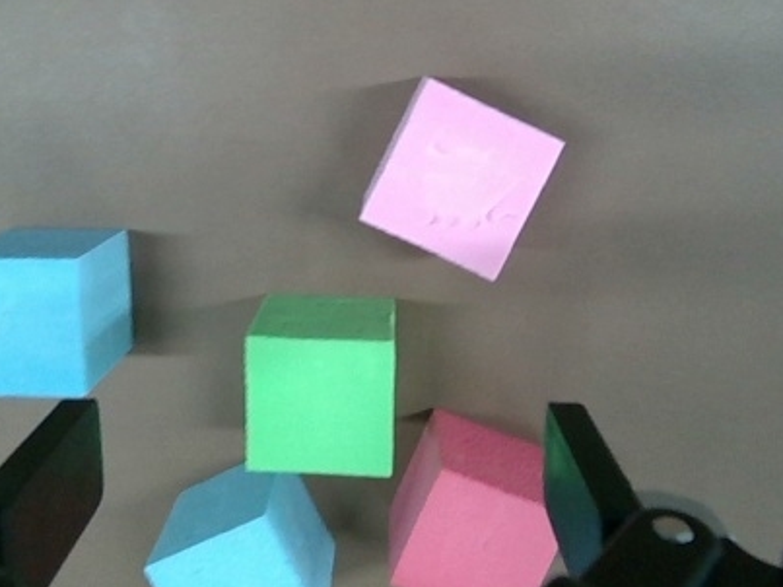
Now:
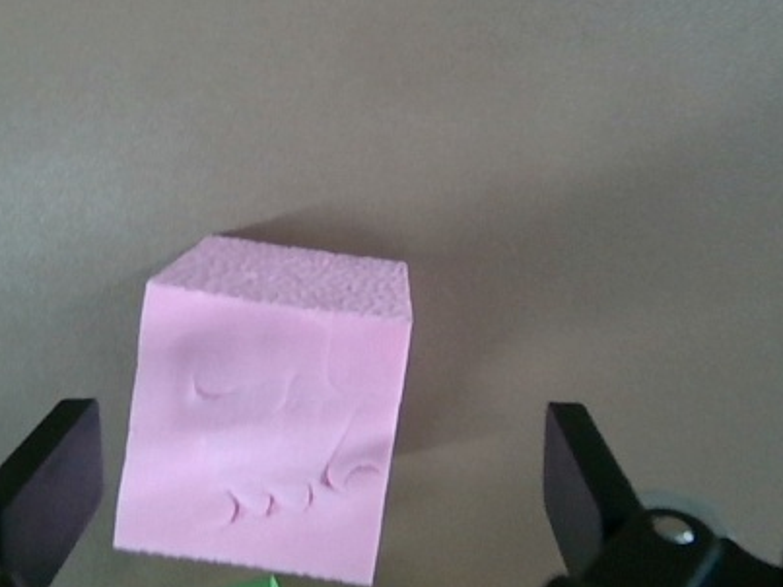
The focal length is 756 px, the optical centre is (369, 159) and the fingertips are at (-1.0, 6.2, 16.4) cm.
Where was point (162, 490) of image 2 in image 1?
[399, 195]
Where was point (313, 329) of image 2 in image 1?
[512, 132]
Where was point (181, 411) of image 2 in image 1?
[424, 155]
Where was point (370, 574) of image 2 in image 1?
[494, 276]
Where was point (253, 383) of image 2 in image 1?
[467, 151]
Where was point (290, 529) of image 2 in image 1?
[461, 238]
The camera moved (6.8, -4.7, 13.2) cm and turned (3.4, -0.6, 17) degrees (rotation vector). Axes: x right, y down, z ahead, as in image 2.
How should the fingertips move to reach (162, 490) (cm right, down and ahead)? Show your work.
Same point in image 1: (399, 195)
Lens distortion: small
Without the rotation = (399, 195) rotated by (-3.4, 0.6, -17) degrees = (423, 228)
Parallax in y = 228 - 490 = -262 px
Pixels from centre = 228 - 159 = 69 px
Depth = (focal length * move down - pixels from centre * move ahead) / parallax = (756 * (-4.7) - 69 * 13.2) / (-262) = (-3553.2 - 910.8) / (-262) = -4464 / (-262) = 17.0 cm
Right of the camera = (x - centre x) * depth / focal length = (162 - 369) * 17.0 / 756 = -4.7 cm
Down from the camera = (y - centre y) * depth / focal length = (490 - 159) * 17.0 / 756 = 7.4 cm
From the fingertips = (right, down, depth) - fingertips = (-4.7, 7.4, 17.0) - (-1.0, 6.2, 16.4) = (-3.7, 1.2, 0.6) cm
Between the fingers? maybe
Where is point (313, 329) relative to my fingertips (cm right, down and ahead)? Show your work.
Same point in image 1: (512, 132)
Lens distortion: small
Without the rotation = (512, 132) rotated by (-3.4, 0.6, -17) degrees = (512, 134)
Parallax in x = 512 - 313 = 199 px
Pixels from centre = 512 - 369 = 143 px
Depth = (focal length * move right - pixels from centre * move ahead) / parallax = (756 * 6.8 - 143 * 13.2) / 199 = (5140.8 - 1887.6) / 199 = 3253.2 / 199 = 16.3 cm
Right of the camera = (x - centre x) * depth / focal length = (313 - 369) * 16.3 / 756 = -1.2 cm
Down from the camera = (y - centre y) * depth / focal length = (329 - 159) * 16.3 / 756 = 3.7 cm
From the fingertips = (right, down, depth) - fingertips = (-1.2, 3.7, 16.3) - (-1.0, 6.2, 16.4) = (-0.2, -2.5, -0.1) cm
Between the fingers? no
